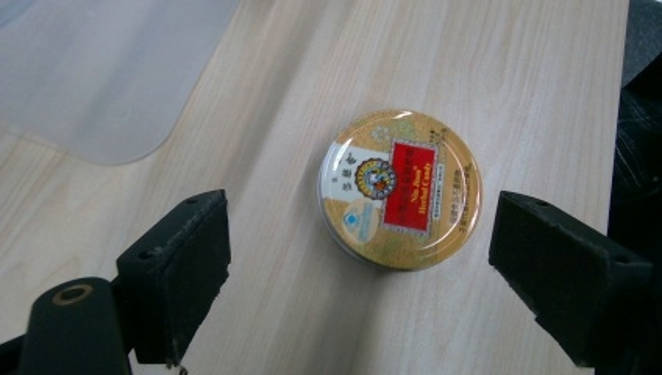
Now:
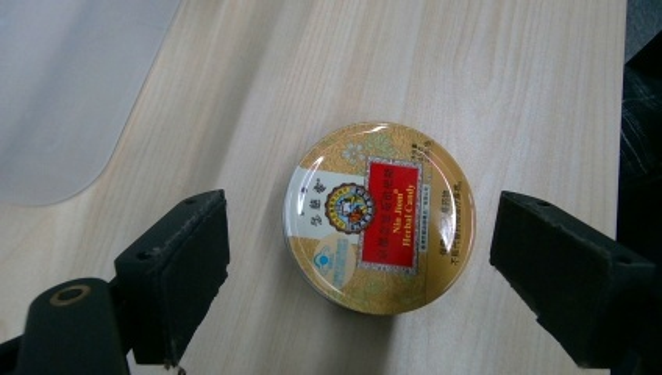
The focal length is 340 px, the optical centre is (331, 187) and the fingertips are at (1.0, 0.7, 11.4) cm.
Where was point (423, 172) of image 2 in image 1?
[439, 154]
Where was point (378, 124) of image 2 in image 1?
[403, 111]
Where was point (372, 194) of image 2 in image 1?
[395, 168]
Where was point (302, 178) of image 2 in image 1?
[336, 152]
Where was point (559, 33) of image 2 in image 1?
[564, 49]
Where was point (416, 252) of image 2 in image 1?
[429, 219]
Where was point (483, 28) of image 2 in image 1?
[496, 41]
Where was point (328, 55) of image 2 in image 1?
[360, 55]
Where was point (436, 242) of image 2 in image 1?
[447, 212]
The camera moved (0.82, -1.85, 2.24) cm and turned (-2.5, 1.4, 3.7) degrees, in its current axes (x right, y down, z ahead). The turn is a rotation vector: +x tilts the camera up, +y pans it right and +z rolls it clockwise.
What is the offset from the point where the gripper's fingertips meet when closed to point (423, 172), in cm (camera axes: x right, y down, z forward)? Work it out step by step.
Same point in image 1: (439, 154)
Lens distortion: small
Without the rotation = (439, 154) rotated by (2.5, -1.4, -3.7) degrees = (428, 133)
Parallax in y = 133 - 172 = -39 px
Pixels from centre = 133 - 187 = -54 px
Depth = (focal length * move down - pixels from centre * move ahead) / parallax = (340 * (-1.85) - (-54) * 2.24) / (-39) = (-629 - (-120.96)) / (-39) = -508.04 / (-39) = 13.0 cm
Right of the camera = (x - centre x) * depth / focal length = (423 - 331) * 13.0 / 340 = 3.5 cm
Down from the camera = (y - centre y) * depth / focal length = (172 - 187) * 13.0 / 340 = -0.6 cm
Offset = (right, down, depth) - fingertips = (3.5, -0.6, 13.0) - (1.0, 0.7, 11.4) = (2.5, -1.3, 1.6) cm
Between the fingers? no
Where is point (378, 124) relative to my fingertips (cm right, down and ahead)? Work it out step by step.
Same point in image 1: (403, 111)
Lens distortion: small
Without the rotation = (403, 111) rotated by (2.5, -1.4, -3.7) degrees = (390, 91)
Parallax in y = 91 - 124 = -33 px
Pixels from centre = 91 - 187 = -96 px
Depth = (focal length * move down - pixels from centre * move ahead) / parallax = (340 * (-1.85) - (-96) * 2.24) / (-33) = (-629 - (-215.04)) / (-33) = -413.96 / (-33) = 12.5 cm
Right of the camera = (x - centre x) * depth / focal length = (378 - 331) * 12.5 / 340 = 1.7 cm
Down from the camera = (y - centre y) * depth / focal length = (124 - 187) * 12.5 / 340 = -2.3 cm
Offset = (right, down, depth) - fingertips = (1.7, -2.3, 12.5) - (1.0, 0.7, 11.4) = (0.7, -3.0, 1.1) cm
Between the fingers? no
